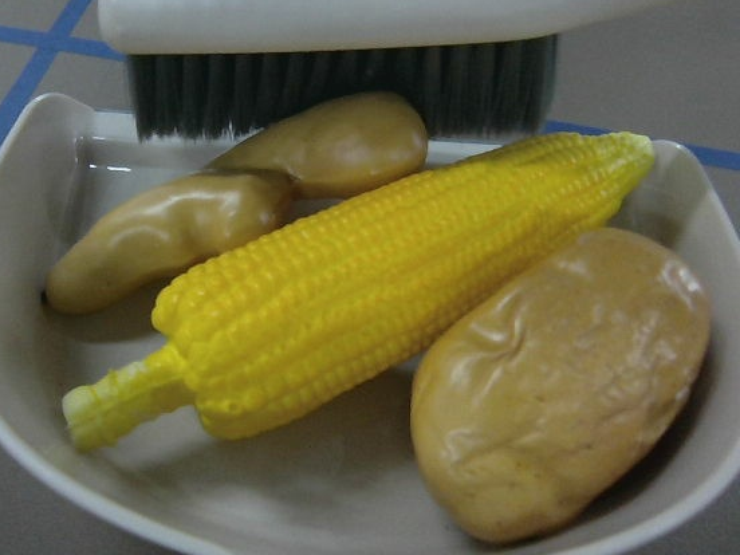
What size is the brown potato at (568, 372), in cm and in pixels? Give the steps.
Real size: about 9.0 cm
Edge pixels: (433, 494), (687, 267)
Size in the image = sqrt((687 - 433)^2 + (494 - 267)^2) = 341 px
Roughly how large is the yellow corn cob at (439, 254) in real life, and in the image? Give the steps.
Real size: about 20.2 cm
Edge pixels: (68, 422), (652, 158)
Size in the image = sqrt((652 - 68)^2 + (422 - 158)^2) = 641 px
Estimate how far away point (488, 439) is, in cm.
14.4
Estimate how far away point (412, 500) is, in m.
0.180
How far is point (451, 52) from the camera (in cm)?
20.3
